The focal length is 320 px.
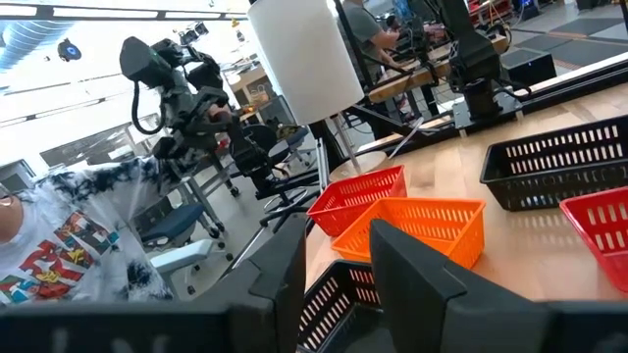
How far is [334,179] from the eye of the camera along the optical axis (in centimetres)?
72.5

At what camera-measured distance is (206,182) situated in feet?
12.030

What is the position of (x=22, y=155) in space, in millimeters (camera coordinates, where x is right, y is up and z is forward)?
(-2837, 197, 3078)

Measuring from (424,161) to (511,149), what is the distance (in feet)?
0.730

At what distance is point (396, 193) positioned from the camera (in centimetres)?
49.4

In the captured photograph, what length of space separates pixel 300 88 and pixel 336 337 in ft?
1.455

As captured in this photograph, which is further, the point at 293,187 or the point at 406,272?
the point at 293,187

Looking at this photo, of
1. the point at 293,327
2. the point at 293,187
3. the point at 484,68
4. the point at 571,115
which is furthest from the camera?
the point at 293,187

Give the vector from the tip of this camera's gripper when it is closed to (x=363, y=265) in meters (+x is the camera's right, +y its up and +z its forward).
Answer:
(0.044, -0.077, 0.231)

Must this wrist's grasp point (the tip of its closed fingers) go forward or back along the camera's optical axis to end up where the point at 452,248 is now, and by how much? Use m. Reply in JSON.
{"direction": "forward", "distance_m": 0.193}

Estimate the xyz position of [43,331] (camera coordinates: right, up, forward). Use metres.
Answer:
(-0.029, -0.017, 0.034)

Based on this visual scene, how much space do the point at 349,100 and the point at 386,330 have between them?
0.427 meters

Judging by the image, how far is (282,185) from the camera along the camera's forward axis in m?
0.942

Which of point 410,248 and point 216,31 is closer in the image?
point 410,248

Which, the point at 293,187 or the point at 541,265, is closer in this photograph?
the point at 541,265

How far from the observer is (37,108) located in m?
3.220

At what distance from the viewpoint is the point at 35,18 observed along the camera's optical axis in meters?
2.542

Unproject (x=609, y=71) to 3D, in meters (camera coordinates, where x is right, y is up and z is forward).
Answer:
(0.543, 0.191, 0.577)

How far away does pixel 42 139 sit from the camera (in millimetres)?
3216

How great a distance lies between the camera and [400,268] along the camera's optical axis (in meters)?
0.076

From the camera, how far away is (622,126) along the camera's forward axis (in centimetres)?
35.5

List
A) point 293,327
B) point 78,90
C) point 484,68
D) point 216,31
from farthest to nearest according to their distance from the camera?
1. point 216,31
2. point 78,90
3. point 484,68
4. point 293,327

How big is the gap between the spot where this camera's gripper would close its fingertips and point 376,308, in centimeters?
27.3

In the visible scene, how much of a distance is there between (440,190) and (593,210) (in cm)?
25.4

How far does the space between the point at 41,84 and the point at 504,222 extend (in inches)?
169.34

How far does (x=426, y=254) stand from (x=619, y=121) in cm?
43.1

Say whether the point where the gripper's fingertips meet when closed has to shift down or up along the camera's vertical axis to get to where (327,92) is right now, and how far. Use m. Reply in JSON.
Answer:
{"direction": "up", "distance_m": 0.177}
